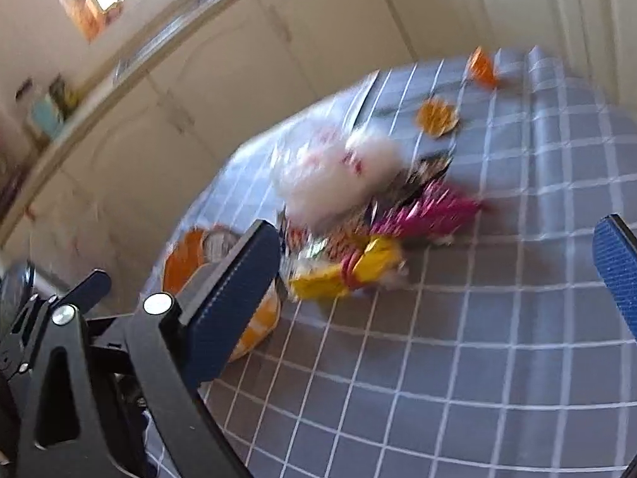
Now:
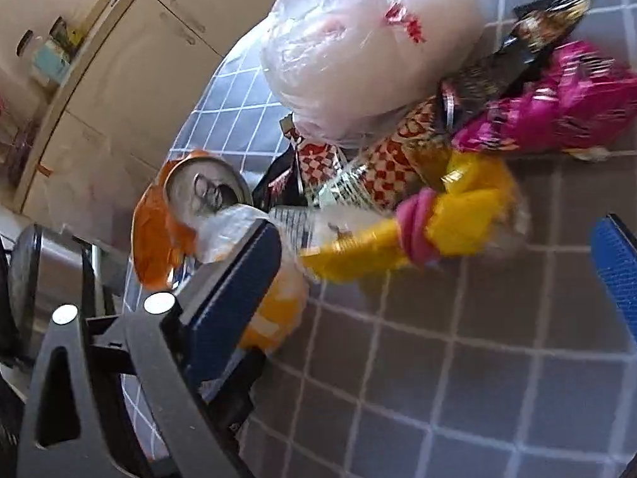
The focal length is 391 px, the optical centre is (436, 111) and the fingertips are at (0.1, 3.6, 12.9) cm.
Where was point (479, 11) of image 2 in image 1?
[398, 159]
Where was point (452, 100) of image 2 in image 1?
[376, 207]
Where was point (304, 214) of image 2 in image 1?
[291, 261]
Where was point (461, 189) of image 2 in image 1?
[373, 250]
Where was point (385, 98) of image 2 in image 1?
[340, 204]
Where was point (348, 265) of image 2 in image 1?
[313, 286]
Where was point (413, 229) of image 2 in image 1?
[347, 269]
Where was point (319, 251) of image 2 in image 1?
[299, 278]
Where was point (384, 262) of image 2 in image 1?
[333, 287]
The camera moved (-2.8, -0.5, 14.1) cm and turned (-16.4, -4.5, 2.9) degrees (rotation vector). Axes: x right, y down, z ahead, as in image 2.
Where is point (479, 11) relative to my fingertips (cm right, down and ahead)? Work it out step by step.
Match in image 1: (398, 159)
Lens distortion: small
Corrected for the turn = (398, 159) rotated by (16.4, 4.5, -2.9) degrees = (429, 47)
Disparity in x = 429 - 479 = -50 px
Pixels from centre = 429 - 436 = -7 px
Depth = (focal length * move right - pixels from centre * move ahead) / disparity = (391 * (-2.8) - (-7) * 14.1) / (-50) = (-1094.8 - (-98.7)) / (-50) = -996.1 / (-50) = 19.9 cm
Right of the camera = (x - centre x) * depth / focal length = (479 - 436) * 19.9 / 391 = 2.2 cm
Down from the camera = (y - centre y) * depth / focal length = (11 - 111) * 19.9 / 391 = -5.1 cm
Offset = (right, down, depth) - fingertips = (2.2, -5.1, 19.9) - (0.1, 3.6, 12.9) = (2.1, -8.7, 7.0) cm
Between the fingers? no
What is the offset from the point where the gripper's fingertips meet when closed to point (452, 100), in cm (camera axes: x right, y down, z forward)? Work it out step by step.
Match in image 1: (376, 207)
Lens distortion: too large to triangulate
Estimated depth ~ 16.3 cm
Right of the camera = (x - centre x) * depth / focal length = (452 - 436) * 16.3 / 391 = 0.7 cm
Down from the camera = (y - centre y) * depth / focal length = (100 - 111) * 16.3 / 391 = -0.5 cm
Offset = (right, down, depth) - fingertips = (0.7, -0.5, 16.3) - (0.1, 3.6, 12.9) = (0.6, -4.1, 3.4) cm
Between the fingers? no
